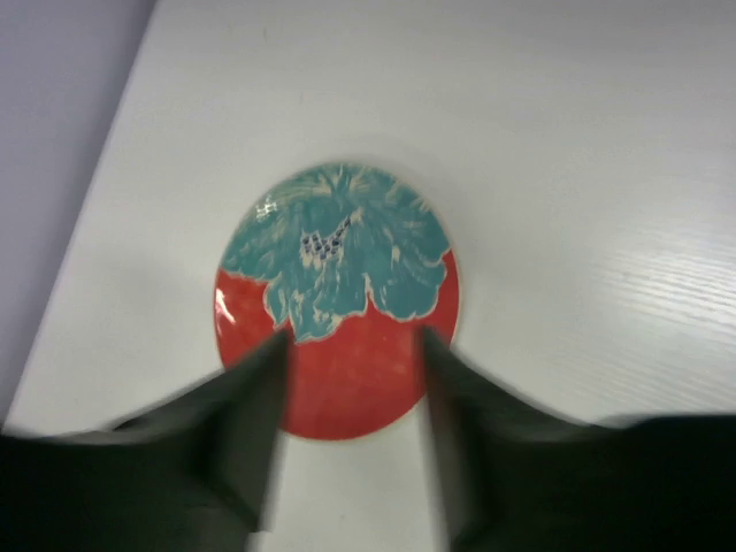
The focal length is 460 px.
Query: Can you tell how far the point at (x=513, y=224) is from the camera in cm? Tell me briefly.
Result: Seen from the camera, the point at (x=513, y=224) lies at a depth of 31 cm.
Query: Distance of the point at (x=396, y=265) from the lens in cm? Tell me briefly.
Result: Seen from the camera, the point at (x=396, y=265) lies at a depth of 33 cm.
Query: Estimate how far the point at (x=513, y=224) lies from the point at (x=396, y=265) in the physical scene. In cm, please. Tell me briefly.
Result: The 3D distance between the point at (x=396, y=265) and the point at (x=513, y=224) comes to 9 cm.
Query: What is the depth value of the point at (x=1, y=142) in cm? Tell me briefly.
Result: In camera coordinates, the point at (x=1, y=142) has a depth of 45 cm.
